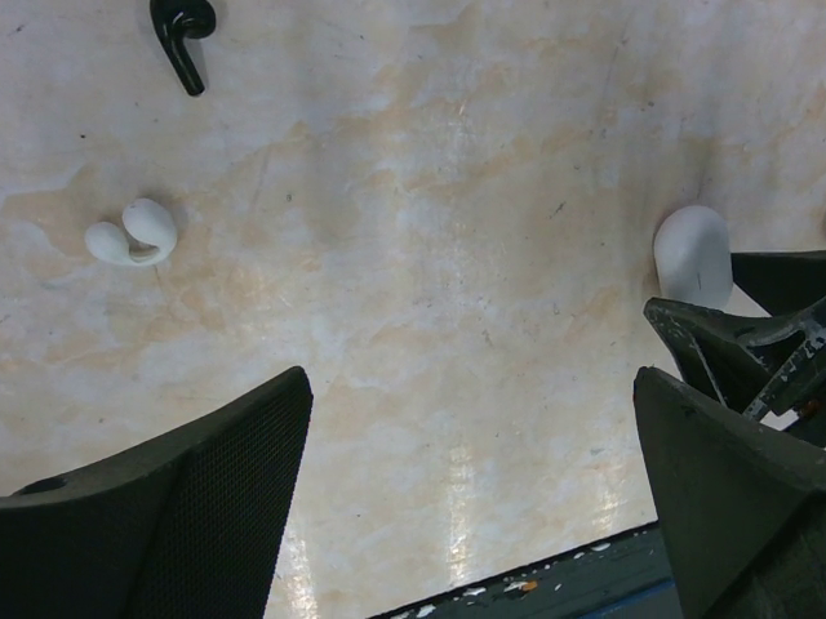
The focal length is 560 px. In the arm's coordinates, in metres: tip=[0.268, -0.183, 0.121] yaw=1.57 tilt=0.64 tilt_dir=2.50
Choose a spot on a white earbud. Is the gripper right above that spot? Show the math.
White earbud: pixel (129, 234)
Going straight down, the gripper lands at: (373, 273)
Offset right in the image ≈ -0.087 m
Offset up in the image ≈ 0.026 m
Image right, in the arm's axes = (cos(yaw), sin(yaw)) = (cos(1.57), sin(1.57)) = (0.001, 1.000)
Image up, in the arm's axes = (-sin(yaw), cos(yaw)) = (-1.000, 0.001)
Move = offset right · image right + offset up · image up = -0.087 · (0.001, 1.000) + 0.026 · (-1.000, 0.001) = (-0.026, -0.087) m
Target = tip + move = (0.268, -0.183) + (-0.026, -0.087) = (0.242, -0.270) m
Length of the move = √((-0.026)² + (-0.087)²) = 0.091 m
Lined up (within 0.02 m)? 0.091 ≥ 0.02, so no
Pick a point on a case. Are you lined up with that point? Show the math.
Case: pixel (695, 254)
Going straight down, the gripper lands at: (373, 273)
Offset right in the image ≈ 0.164 m
Offset up in the image ≈ -0.005 m (measured in the arm's xy plane; from this camera angle, the point appears above the landing spot)
Image right, in the arm's axes = (cos(yaw), sin(yaw)) = (cos(1.57), sin(1.57)) = (0.001, 1.000)
Image up, in the arm's axes = (-sin(yaw), cos(yaw)) = (-1.000, 0.001)
Move = offset right · image right + offset up · image up = 0.164 · (0.001, 1.000) + (-0.005) · (-1.000, 0.001) = (0.005, 0.164) m
Target = tip + move = (0.268, -0.183) + (0.005, 0.164) = (0.273, -0.019) m
Length of the move = √(0.005² + 0.164²) = 0.164 m
Lined up (within 0.02 m)? 0.164 ≥ 0.02, so no
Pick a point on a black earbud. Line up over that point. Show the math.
Black earbud: pixel (183, 26)
Going straight down, the gripper lands at: (373, 273)
Offset right in the image ≈ -0.058 m
Offset up in the image ≈ 0.092 m
Image right, in the arm's axes = (cos(yaw), sin(yaw)) = (cos(1.57), sin(1.57)) = (0.001, 1.000)
Image up, in the arm's axes = (-sin(yaw), cos(yaw)) = (-1.000, 0.001)
Move = offset right · image right + offset up · image up = -0.058 · (0.001, 1.000) + 0.092 · (-1.000, 0.001) = (-0.092, -0.058) m
Target = tip + move = (0.268, -0.183) + (-0.092, -0.058) = (0.176, -0.241) m
Length of the move = √((-0.092)² + (-0.058)²) = 0.109 m
Lined up to begin with (within 0.02 m)? 0.109 ≥ 0.02, so no
